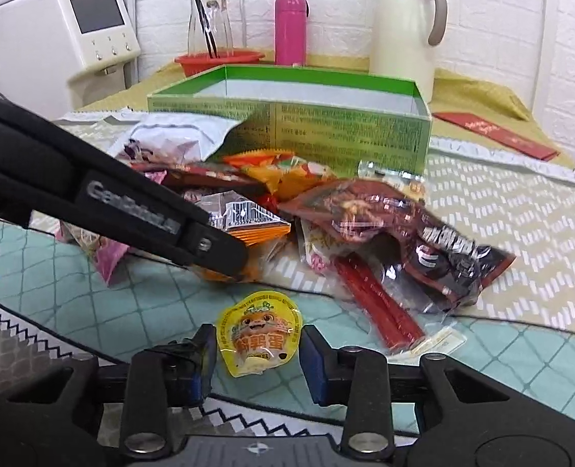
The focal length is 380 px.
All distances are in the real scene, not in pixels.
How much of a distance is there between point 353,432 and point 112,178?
0.243 ft

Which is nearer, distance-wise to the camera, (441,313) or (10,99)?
(441,313)

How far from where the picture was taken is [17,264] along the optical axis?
22.9 centimetres

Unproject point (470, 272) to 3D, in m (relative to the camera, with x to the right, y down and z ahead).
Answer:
(0.108, 0.022, 0.206)

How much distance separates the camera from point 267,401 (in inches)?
6.25

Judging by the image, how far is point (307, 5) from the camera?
26.82 inches

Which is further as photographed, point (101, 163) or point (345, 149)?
point (345, 149)

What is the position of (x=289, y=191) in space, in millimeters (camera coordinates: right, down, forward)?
(1, -32, 289)

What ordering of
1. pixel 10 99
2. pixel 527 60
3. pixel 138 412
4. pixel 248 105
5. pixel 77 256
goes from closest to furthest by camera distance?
1. pixel 138 412
2. pixel 77 256
3. pixel 248 105
4. pixel 527 60
5. pixel 10 99

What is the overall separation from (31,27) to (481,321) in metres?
0.96

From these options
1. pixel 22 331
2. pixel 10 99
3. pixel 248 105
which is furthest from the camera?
pixel 10 99

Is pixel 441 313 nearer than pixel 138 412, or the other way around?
pixel 138 412

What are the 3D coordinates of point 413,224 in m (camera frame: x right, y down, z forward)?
(0.084, -0.006, 0.244)

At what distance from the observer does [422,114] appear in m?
0.36

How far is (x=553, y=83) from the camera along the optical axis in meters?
0.65

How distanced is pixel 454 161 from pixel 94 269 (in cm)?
38.5

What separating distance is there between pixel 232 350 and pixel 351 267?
111 mm

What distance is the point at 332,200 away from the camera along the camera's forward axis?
0.853 feet

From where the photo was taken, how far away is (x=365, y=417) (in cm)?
6.5

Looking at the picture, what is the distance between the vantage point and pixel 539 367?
169 mm

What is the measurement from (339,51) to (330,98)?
1.080 ft

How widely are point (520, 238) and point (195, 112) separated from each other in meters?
0.32

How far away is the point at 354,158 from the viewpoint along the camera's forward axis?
1.112ft
